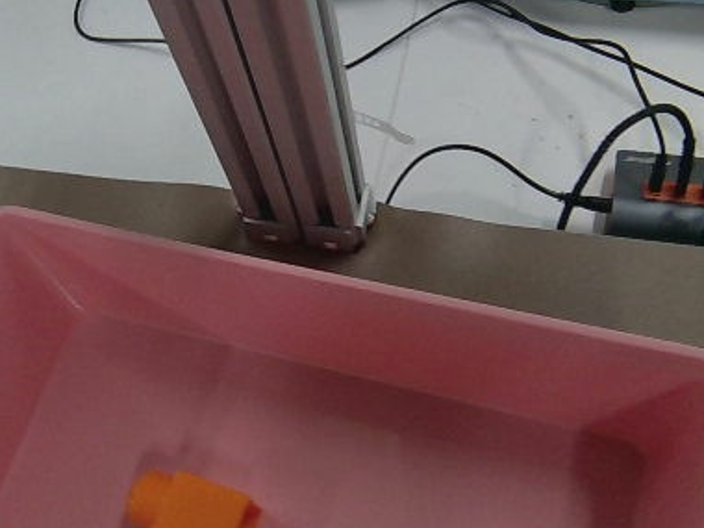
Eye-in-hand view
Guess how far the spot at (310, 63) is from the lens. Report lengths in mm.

It's 325 millimeters away.

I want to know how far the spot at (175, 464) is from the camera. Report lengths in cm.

That's 42 centimeters.

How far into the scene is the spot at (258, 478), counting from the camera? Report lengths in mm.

The spot at (258, 478) sits about 416 millimeters away.

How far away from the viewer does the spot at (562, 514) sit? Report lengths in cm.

Estimated at 40 centimeters.

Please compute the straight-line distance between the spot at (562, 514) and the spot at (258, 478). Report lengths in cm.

The distance is about 14 centimeters.

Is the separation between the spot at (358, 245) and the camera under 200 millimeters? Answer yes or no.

no

